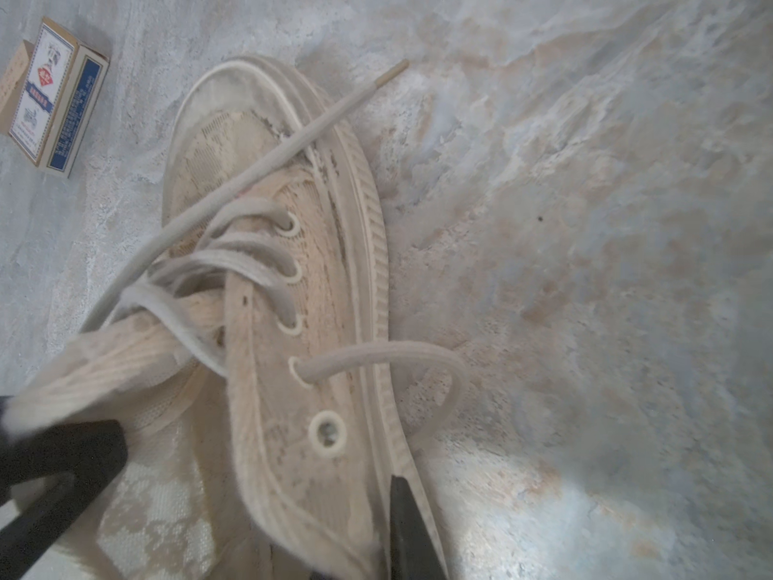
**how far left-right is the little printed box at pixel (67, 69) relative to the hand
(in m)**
0.225 m to the left

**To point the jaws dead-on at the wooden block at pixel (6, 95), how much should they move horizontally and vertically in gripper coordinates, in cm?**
32.7 cm to the left / 11.6 cm up

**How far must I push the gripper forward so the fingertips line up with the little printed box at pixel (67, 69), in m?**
0.217 m

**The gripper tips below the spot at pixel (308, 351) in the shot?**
yes

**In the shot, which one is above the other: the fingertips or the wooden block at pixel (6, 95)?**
the wooden block at pixel (6, 95)

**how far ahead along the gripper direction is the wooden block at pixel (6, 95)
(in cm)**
26.8 cm

